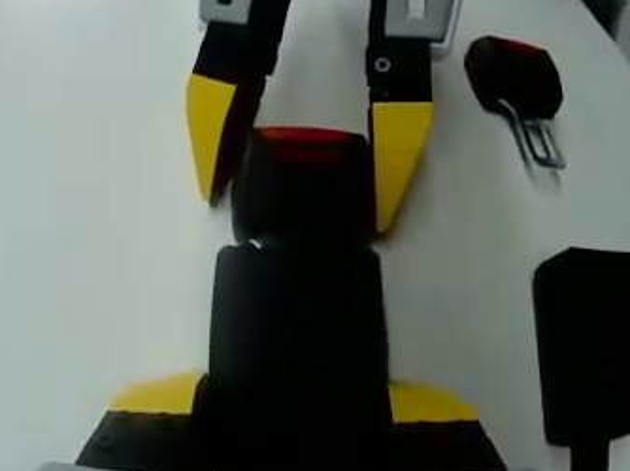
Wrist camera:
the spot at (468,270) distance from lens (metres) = 0.16
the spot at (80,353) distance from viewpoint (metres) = 0.13
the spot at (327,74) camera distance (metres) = 0.20
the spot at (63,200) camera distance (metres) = 0.16
